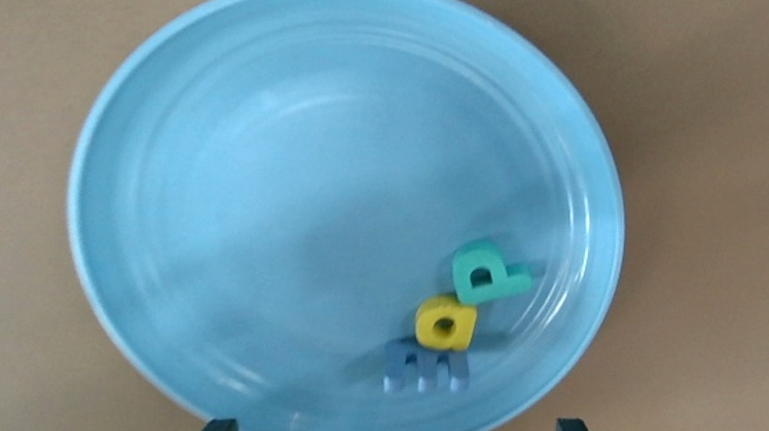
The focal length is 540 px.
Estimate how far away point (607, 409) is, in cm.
26.3
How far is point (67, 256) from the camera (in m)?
0.213
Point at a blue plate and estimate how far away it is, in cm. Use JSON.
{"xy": [264, 167], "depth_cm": 19.7}
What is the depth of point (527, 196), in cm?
20.2
